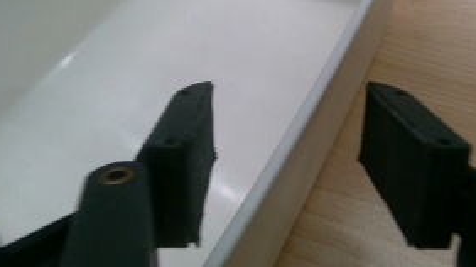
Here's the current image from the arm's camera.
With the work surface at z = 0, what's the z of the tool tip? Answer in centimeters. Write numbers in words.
six centimetres
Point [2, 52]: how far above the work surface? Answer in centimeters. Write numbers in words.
three centimetres
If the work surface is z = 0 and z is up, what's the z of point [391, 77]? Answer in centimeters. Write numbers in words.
zero centimetres
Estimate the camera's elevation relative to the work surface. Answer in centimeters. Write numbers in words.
sixteen centimetres
